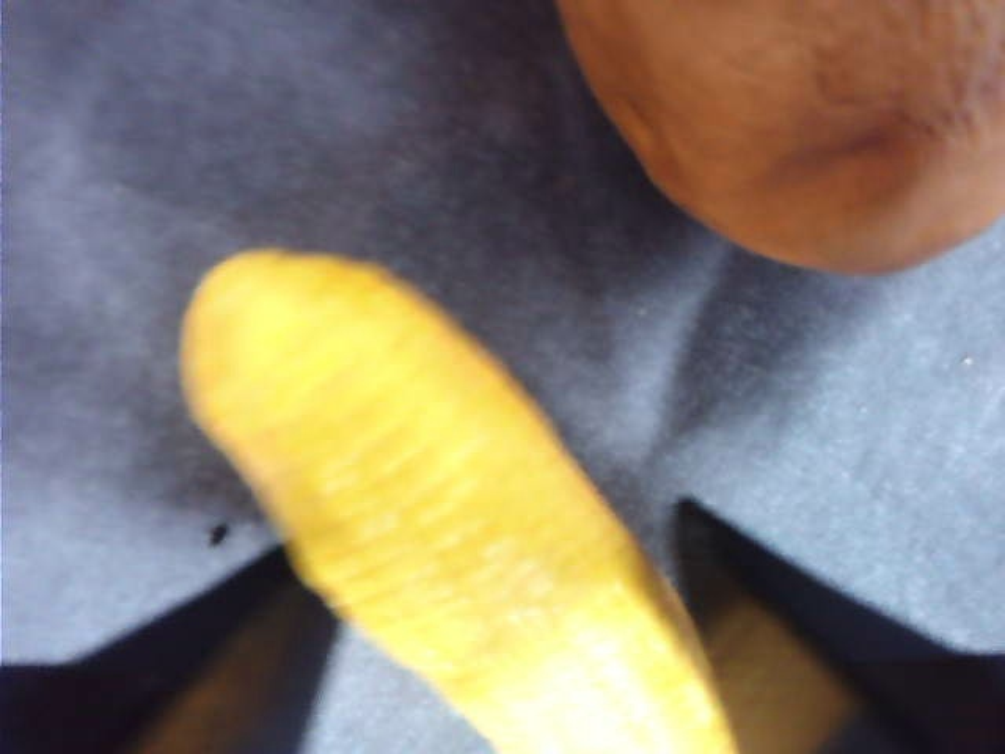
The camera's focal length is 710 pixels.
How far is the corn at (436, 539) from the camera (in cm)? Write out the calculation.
Physical size ≈ 4.4 cm
Endpoints: (336, 615), (561, 445)
Apparent size = √((561 − 336)² + (615 − 445)²) = 282 px
Depth = focal length × physical size ÷ apparent size = 710 × 4.4 ÷ 282 = 11.1 cm
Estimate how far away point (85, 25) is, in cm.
9.8
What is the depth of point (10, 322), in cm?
10.6
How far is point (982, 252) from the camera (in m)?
0.165
